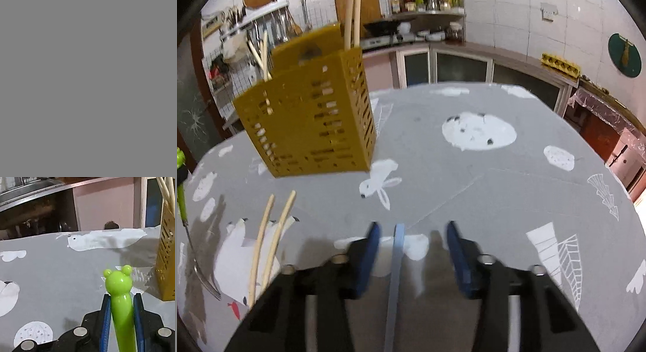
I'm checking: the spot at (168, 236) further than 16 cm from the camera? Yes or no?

yes

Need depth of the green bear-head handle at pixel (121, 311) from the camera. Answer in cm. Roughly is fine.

10 cm

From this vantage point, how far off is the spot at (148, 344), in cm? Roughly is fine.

7 cm

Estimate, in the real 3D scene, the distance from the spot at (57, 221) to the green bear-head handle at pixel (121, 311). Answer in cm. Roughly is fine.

135 cm

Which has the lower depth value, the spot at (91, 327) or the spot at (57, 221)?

the spot at (91, 327)

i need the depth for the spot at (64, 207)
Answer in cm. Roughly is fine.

110 cm

